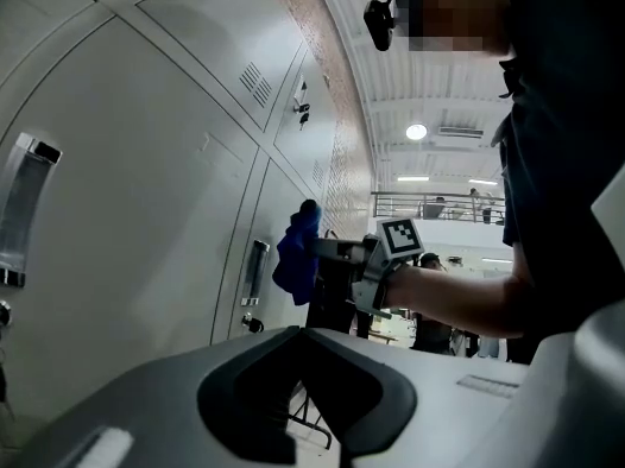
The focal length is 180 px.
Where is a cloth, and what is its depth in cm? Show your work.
Location: (297, 253)
Endpoints: (291, 295), (306, 200)
Apparent size = sqrt((306 - 291)^2 + (295 - 200)^2) = 96 px
True size: about 15.9 cm
Distance from the camera = focal length * true size / apparent size = 180 * 15.9 / 96 = 29.8 cm
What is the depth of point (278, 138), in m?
0.311
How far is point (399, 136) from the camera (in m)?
4.231
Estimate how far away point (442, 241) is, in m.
4.376
